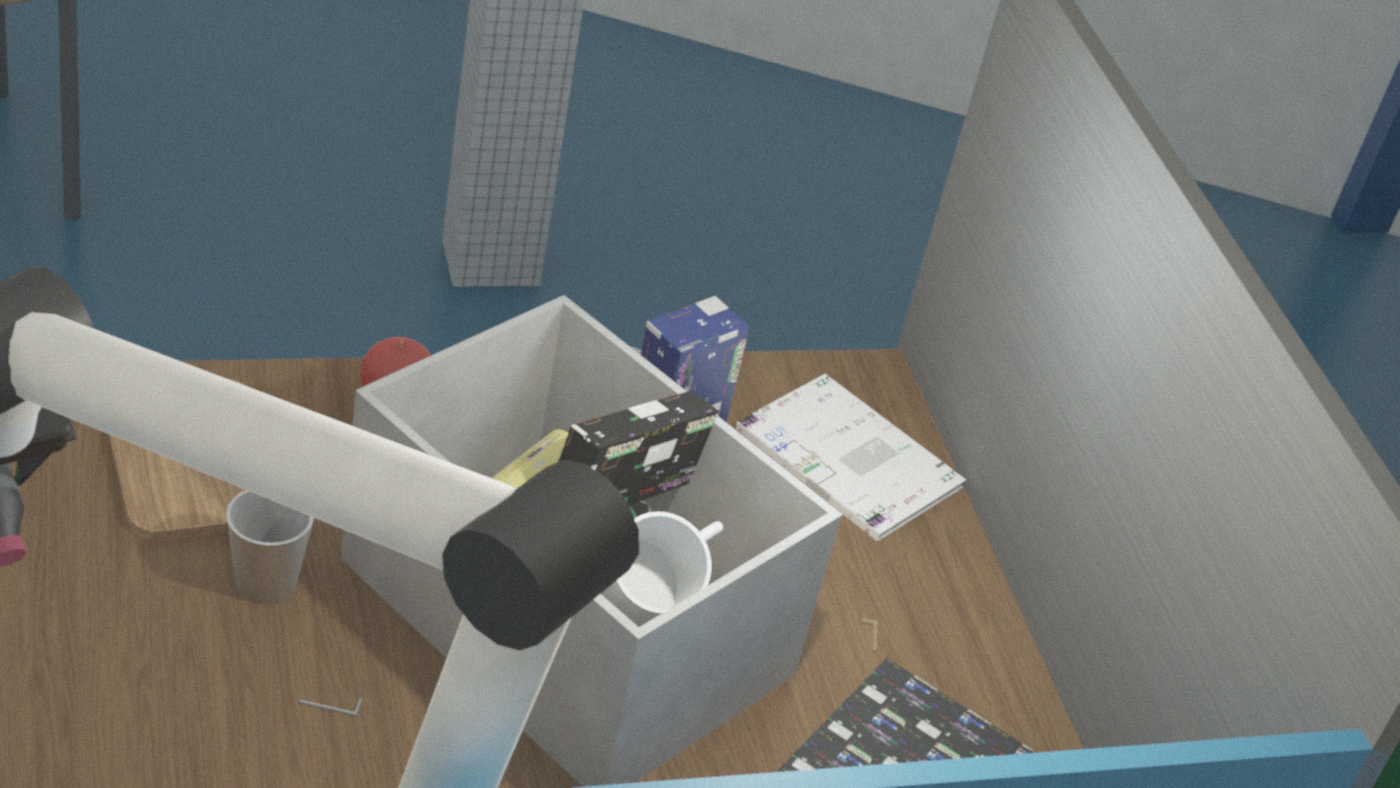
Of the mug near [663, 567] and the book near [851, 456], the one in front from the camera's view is the mug.
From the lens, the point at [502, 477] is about 1.95 m away.
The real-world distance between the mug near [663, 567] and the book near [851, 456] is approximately 0.45 m.
